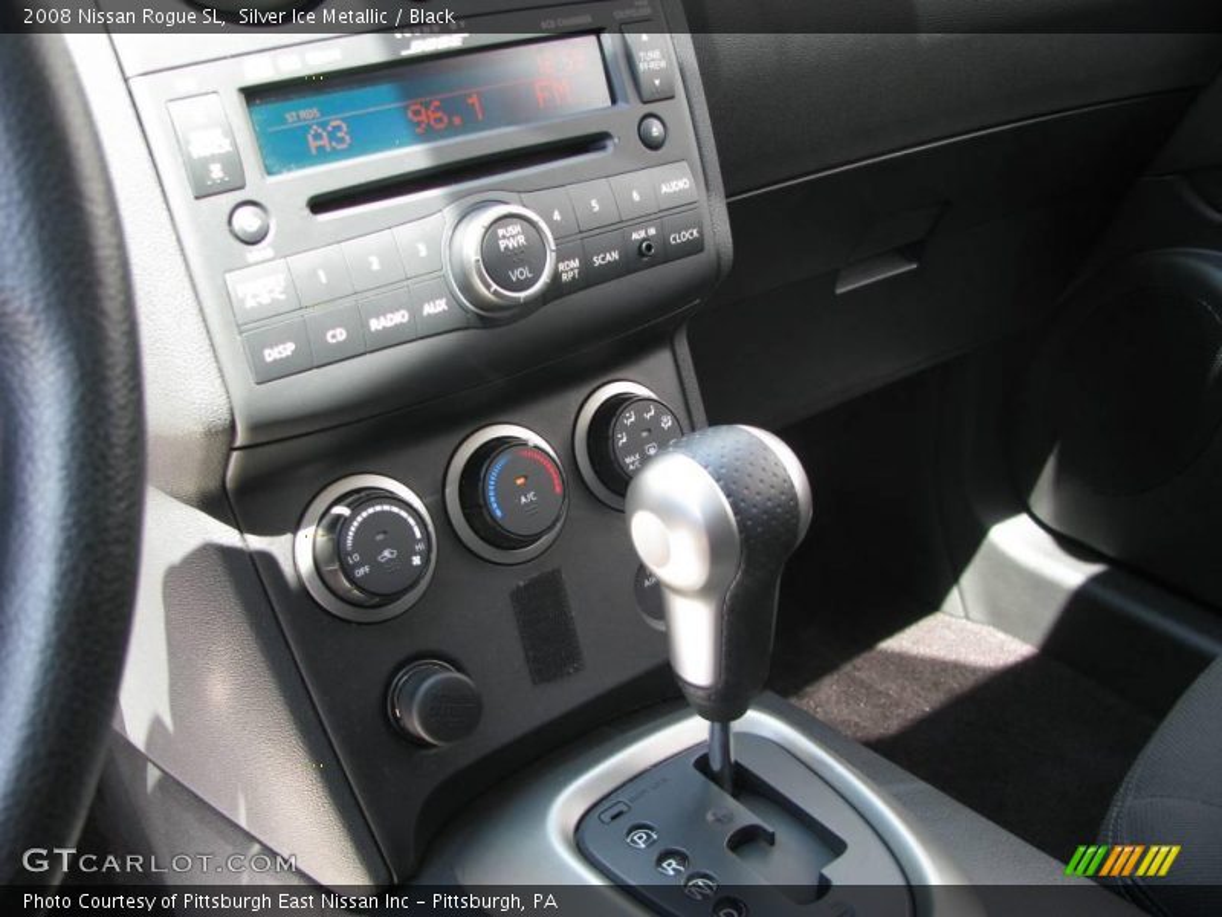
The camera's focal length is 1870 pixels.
Is the gear shift lever's width under 7.7 centimetres? Answer: yes
How about the climate control knob at pixel (365,549), does it exceed 10 centimetres across? Answer: no
How far into the scene is the cd slot, counting from the camera? Roughly is fine. Answer: 76 centimetres
Tell me how long the cd slot is, end to end. Roughly is fine. Answer: 13 centimetres
How long is the radio display screen? Roughly is fine. Answer: 14 centimetres
Estimate the physical length of the gear shift lever from the picture. Roughly is fine. Answer: 13 centimetres
How far does the cd slot at pixel (459,173) sit from the climate control knob at pixel (365,549)? Roughly is fine. Answer: 16 centimetres
